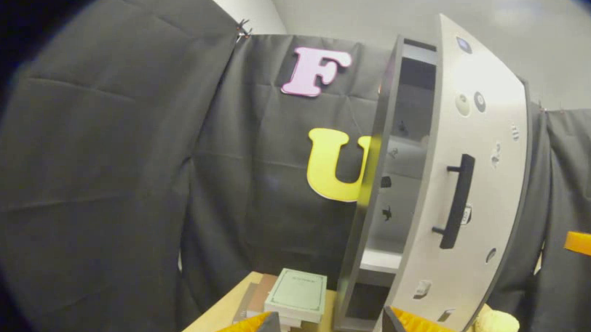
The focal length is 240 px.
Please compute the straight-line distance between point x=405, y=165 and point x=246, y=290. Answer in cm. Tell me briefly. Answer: It comes to 76.3 cm.
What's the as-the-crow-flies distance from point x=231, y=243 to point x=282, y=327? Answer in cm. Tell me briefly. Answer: That's roughly 51.1 cm.
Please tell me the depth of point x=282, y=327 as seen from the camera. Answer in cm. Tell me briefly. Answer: The depth is 53.1 cm.
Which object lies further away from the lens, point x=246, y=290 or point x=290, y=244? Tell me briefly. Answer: Probably point x=290, y=244.
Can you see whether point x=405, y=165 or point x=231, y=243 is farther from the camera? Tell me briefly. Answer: The more distant is point x=231, y=243.
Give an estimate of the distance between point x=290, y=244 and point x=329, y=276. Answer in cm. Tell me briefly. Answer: The distance is about 23.4 cm.
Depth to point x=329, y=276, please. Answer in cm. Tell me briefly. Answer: 87.8 cm.
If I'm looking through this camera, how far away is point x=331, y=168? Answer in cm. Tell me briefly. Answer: 92.5 cm from the camera.
